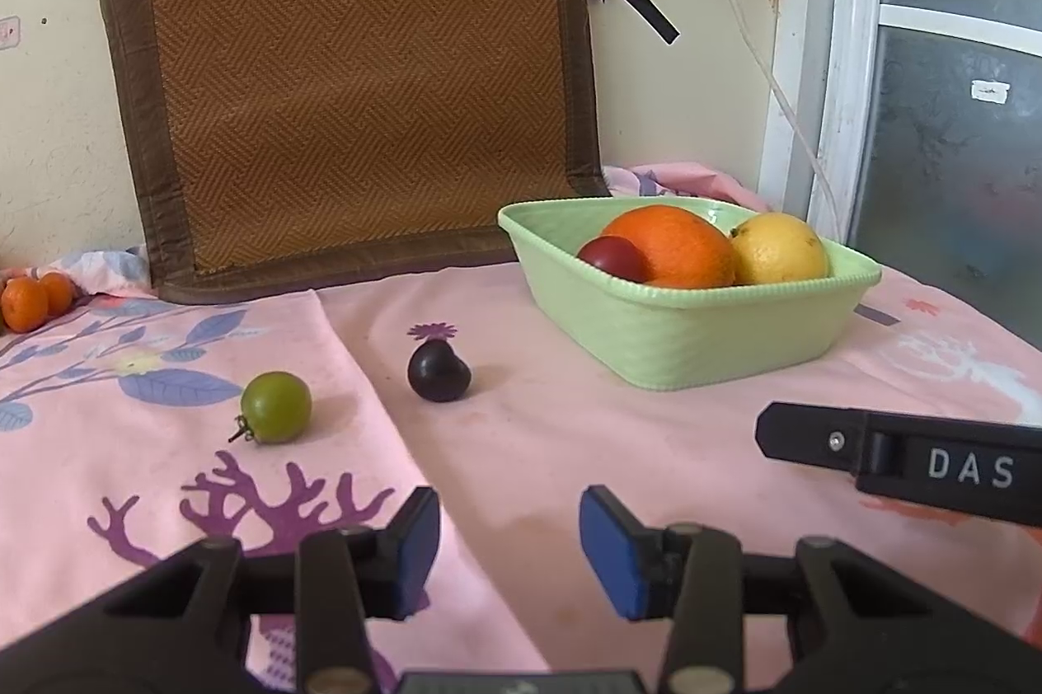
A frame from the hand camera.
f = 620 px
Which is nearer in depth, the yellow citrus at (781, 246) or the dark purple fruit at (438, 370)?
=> That's the dark purple fruit.
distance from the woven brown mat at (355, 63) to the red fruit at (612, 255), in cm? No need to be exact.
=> Somewhere around 28 cm.
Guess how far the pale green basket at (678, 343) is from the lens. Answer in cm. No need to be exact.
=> 25 cm or so.
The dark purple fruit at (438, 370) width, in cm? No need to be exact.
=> Around 2 cm across.
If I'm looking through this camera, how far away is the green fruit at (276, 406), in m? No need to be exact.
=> The depth is 0.22 m.
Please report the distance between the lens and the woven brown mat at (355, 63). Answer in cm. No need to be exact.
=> Somewhere near 42 cm.
